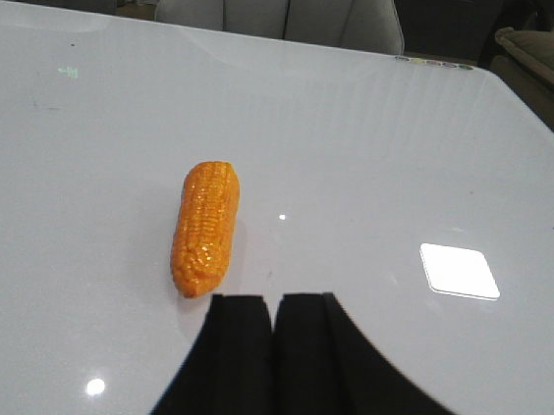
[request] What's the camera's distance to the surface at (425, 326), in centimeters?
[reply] The depth is 33.3cm.
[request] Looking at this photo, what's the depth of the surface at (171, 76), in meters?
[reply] Looks like 0.644m.
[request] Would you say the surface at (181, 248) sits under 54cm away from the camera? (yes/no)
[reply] yes
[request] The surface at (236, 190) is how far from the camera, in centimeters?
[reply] It's 37.0cm away.
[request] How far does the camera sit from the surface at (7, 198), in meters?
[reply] 0.380m from the camera.
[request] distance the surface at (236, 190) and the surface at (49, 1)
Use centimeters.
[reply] Roughly 94.9cm in a straight line.
